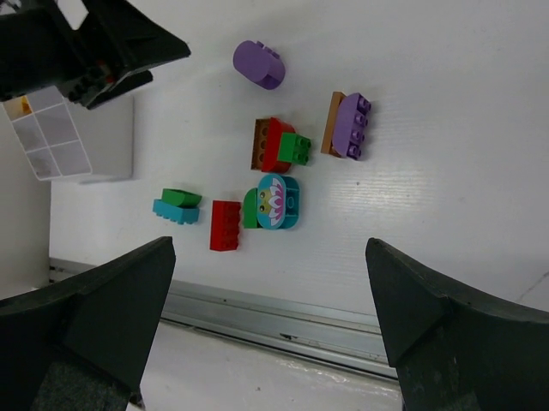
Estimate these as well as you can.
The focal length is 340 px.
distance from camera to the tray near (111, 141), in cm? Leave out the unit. 53.4
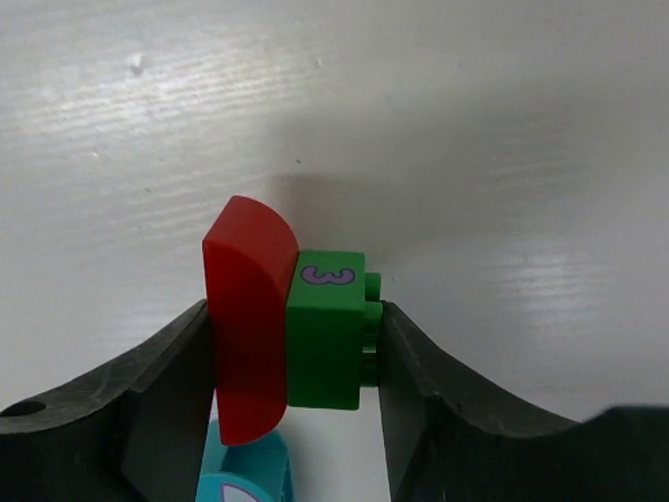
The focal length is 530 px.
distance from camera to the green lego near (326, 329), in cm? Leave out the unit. 13.1
